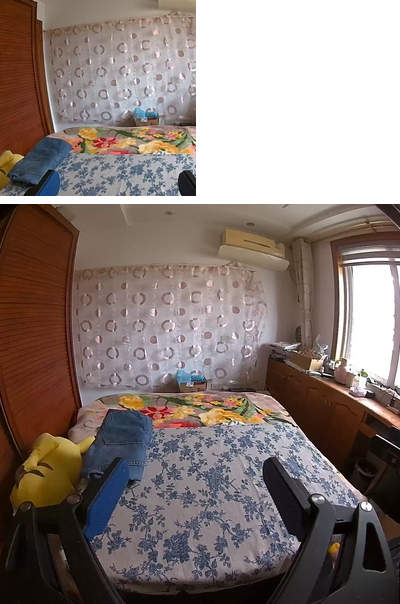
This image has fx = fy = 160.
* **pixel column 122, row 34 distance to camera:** 2.05 m
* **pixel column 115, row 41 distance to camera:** 2.08 m
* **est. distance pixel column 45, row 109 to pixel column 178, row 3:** 1.95 m
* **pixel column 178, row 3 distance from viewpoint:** 1.63 m
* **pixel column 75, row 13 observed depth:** 2.16 m
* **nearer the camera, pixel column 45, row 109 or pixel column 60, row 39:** pixel column 45, row 109
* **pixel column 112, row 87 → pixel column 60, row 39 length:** 1.05 m
